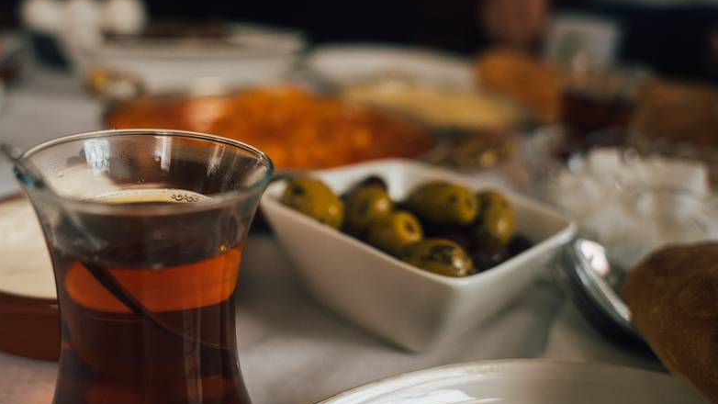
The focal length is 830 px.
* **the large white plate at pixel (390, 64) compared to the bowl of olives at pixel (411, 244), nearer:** The bowl of olives.
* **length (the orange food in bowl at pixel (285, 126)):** 0.172m.
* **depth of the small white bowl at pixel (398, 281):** 0.266m.
